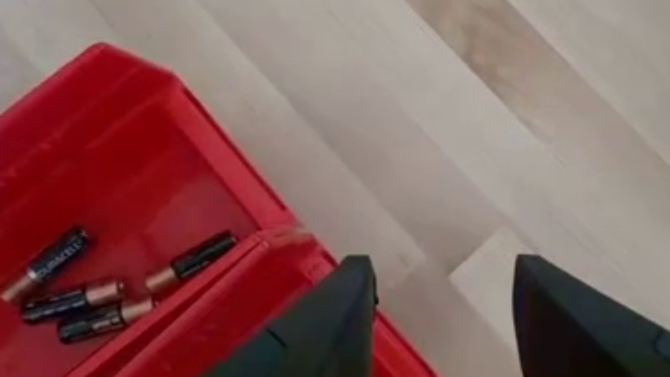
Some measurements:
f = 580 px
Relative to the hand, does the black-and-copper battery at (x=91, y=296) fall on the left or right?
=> Left.
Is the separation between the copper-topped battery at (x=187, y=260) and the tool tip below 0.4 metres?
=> Yes.
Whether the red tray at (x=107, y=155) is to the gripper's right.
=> No.
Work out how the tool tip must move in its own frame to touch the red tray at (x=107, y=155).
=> 0.151 metres left, 0.031 metres down and 0.172 metres forward.
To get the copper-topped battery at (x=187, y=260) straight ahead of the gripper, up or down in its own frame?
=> Down.
